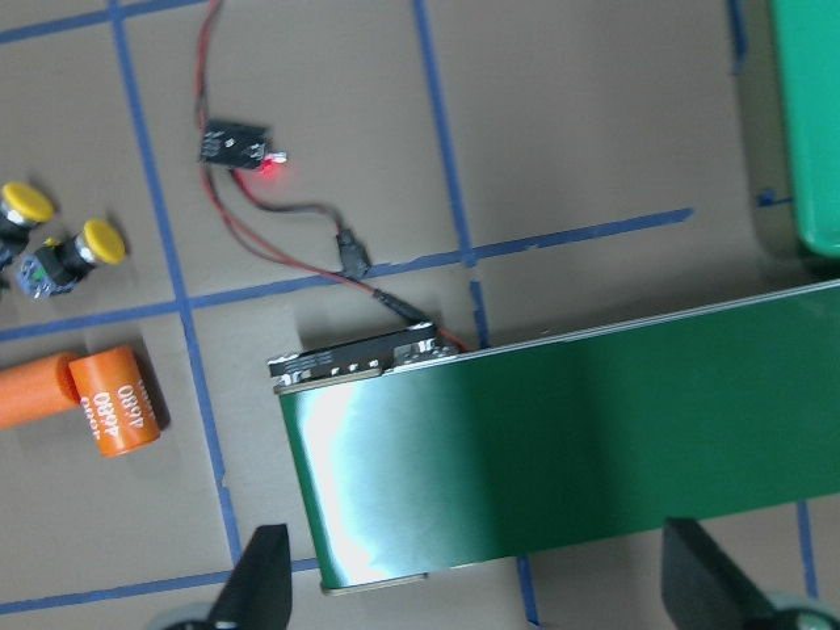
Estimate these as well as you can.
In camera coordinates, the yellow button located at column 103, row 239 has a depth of 0.48 metres.
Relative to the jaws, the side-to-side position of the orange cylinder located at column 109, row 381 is 0.26 metres to the left.
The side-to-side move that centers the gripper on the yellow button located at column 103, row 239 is 0.27 metres to the left.
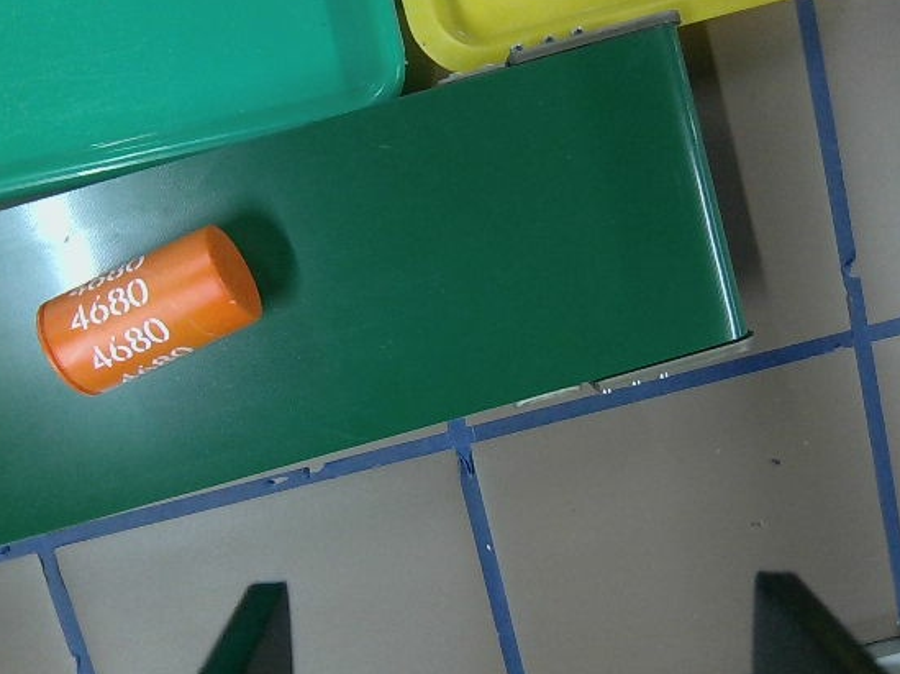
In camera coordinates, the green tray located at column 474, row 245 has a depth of 0.35 metres.
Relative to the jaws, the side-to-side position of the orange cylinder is 0.13 metres to the left.
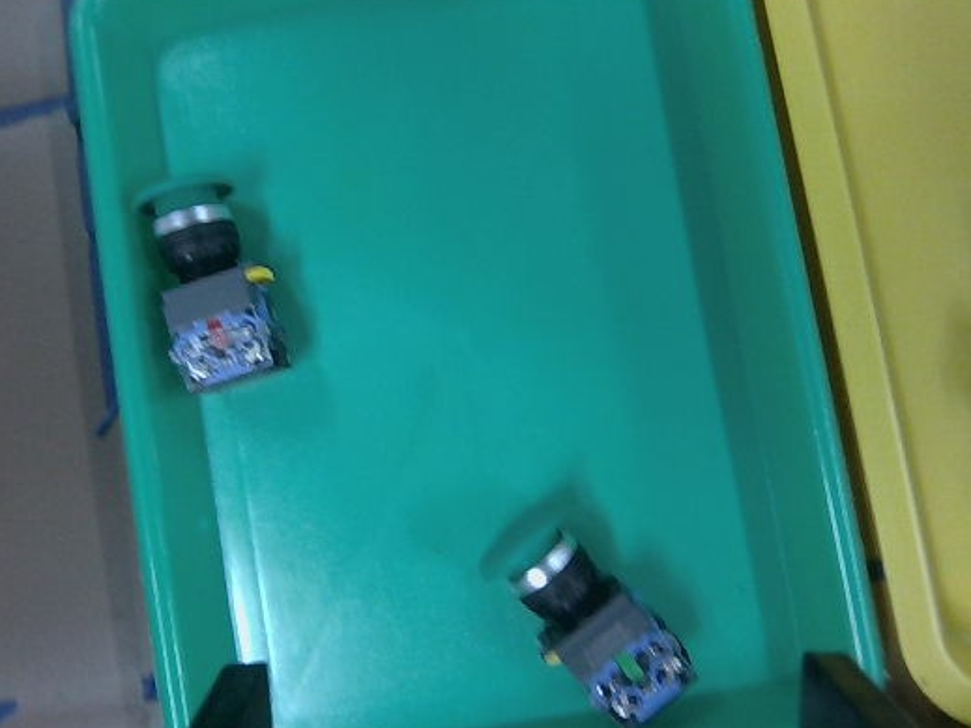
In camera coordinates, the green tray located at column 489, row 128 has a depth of 0.34 metres.
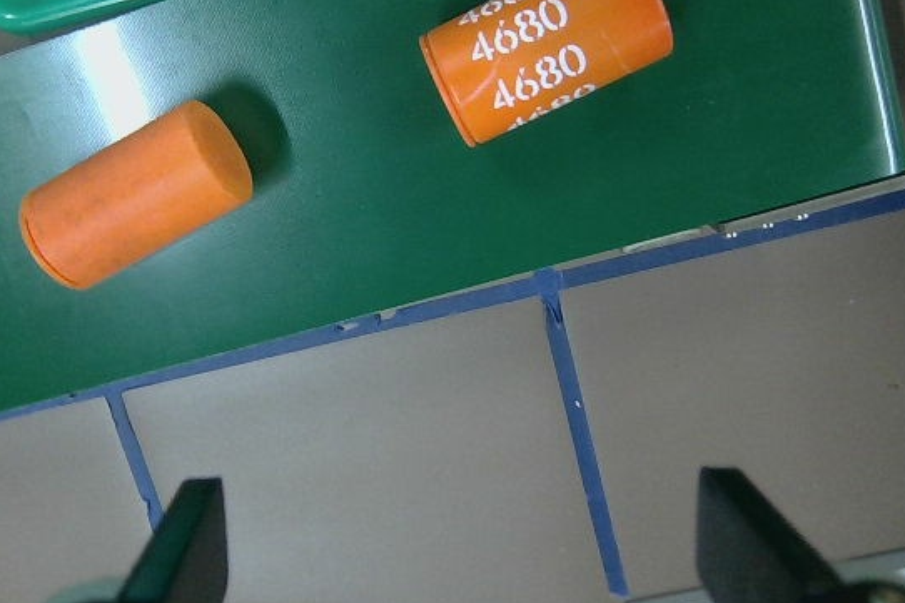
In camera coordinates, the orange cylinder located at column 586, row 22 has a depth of 0.25 metres.
